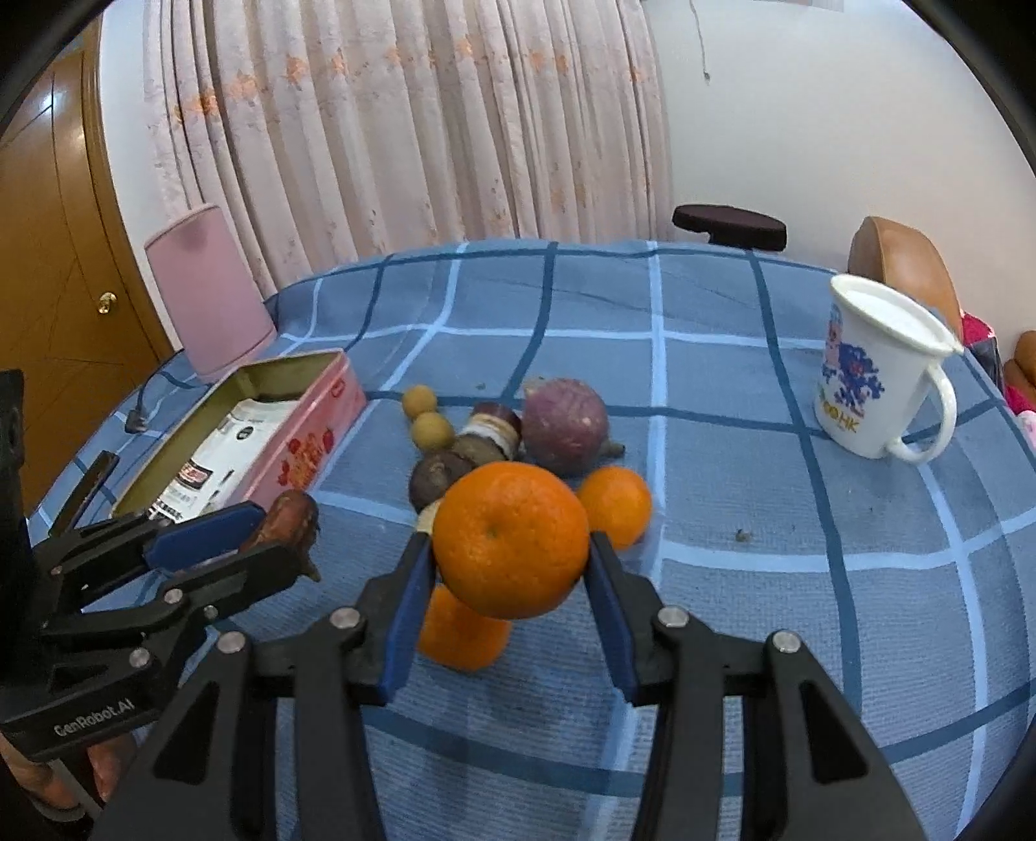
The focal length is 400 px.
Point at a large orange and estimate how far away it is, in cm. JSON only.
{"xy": [512, 530], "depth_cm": 10.0}
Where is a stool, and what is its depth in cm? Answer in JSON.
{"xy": [728, 226], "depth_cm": 145.9}
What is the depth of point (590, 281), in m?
0.349
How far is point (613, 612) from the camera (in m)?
0.083
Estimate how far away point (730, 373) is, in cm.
26.0
